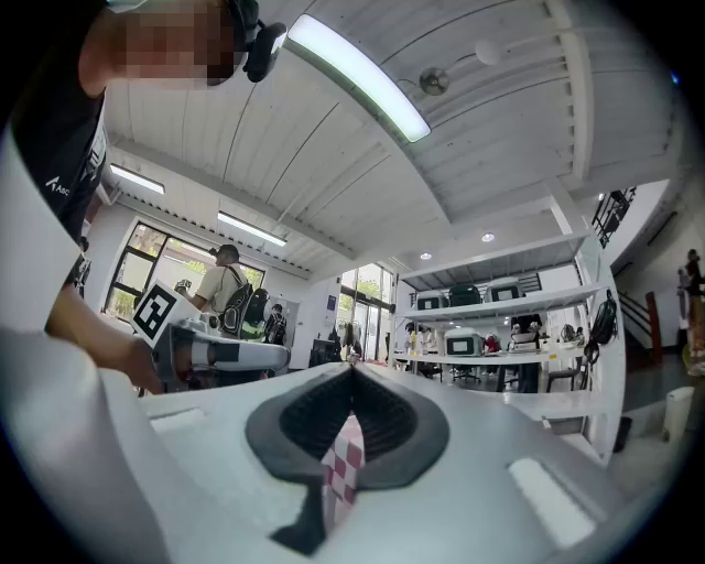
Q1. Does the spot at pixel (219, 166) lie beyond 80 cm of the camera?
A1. Yes

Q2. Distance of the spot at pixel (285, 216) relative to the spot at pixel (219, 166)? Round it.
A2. Approx. 128 cm

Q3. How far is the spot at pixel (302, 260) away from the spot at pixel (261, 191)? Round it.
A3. Approx. 226 cm

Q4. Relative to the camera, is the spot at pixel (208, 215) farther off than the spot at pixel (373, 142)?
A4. Yes

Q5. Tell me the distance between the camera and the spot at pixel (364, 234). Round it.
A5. Approx. 295 cm

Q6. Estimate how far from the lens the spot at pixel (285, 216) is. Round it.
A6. Approx. 261 cm

